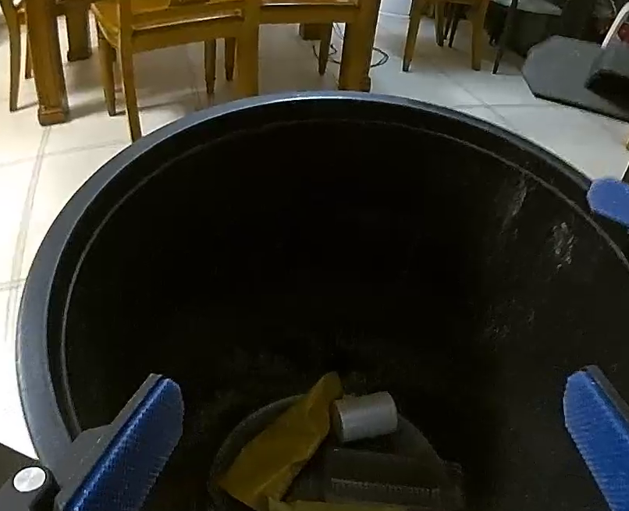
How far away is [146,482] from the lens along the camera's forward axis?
9.1 cm

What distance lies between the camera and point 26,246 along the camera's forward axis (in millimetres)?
1170

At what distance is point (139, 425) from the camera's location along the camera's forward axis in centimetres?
9.3

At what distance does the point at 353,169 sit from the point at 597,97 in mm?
192

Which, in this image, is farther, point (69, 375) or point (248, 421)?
point (248, 421)

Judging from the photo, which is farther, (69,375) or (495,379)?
(495,379)

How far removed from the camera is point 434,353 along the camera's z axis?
1.134 feet

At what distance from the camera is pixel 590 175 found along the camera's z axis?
1717 millimetres

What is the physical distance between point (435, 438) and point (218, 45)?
196.0 cm

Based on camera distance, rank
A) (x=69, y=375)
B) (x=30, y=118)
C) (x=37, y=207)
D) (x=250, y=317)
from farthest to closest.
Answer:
(x=30, y=118), (x=37, y=207), (x=250, y=317), (x=69, y=375)

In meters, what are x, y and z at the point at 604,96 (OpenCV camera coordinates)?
(0.065, -0.037, 0.091)

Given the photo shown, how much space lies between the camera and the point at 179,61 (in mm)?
2099

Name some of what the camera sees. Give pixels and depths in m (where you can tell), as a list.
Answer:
- clear ribbed tray (385, 484)
- black trash bin (307, 113): 0.255 m
- grey cylinder (365, 417): 0.370 m

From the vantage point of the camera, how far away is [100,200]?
192 millimetres

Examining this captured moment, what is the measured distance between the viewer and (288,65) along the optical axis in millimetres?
2128

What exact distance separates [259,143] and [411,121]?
8.6cm

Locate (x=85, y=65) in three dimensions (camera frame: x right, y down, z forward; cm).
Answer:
(-114.9, -91.3, 204.9)

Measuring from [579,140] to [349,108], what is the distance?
6.951 feet
